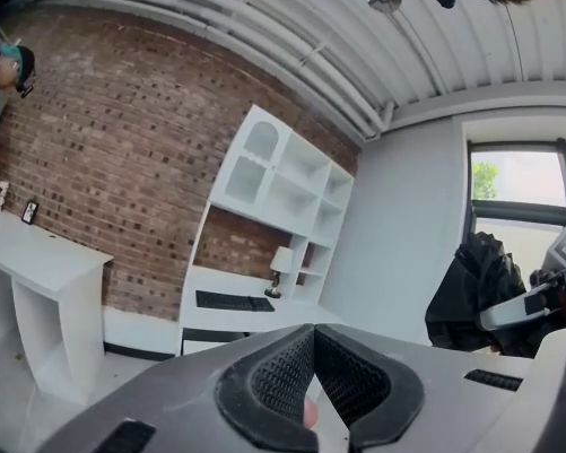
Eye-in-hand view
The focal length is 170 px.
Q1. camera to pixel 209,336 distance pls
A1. 31.1 inches.

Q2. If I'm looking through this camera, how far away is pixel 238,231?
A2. 51.4 inches.

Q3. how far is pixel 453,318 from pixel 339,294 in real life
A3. 57.1 inches.

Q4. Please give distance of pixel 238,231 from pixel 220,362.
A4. 50.4 inches.

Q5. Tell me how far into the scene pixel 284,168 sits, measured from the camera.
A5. 53.0 inches.

